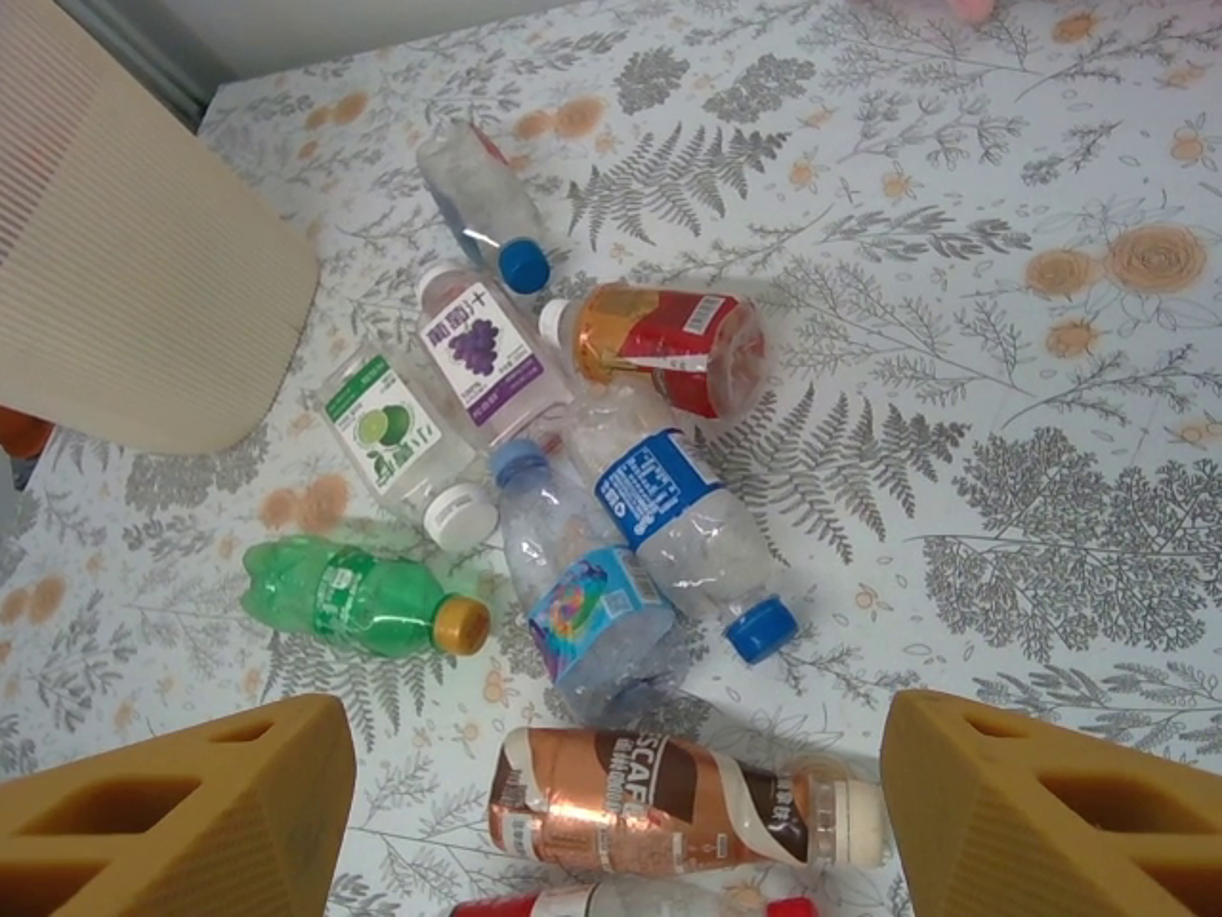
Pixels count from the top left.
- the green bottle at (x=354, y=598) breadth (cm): 5
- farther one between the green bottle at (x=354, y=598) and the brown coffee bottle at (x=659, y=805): green bottle
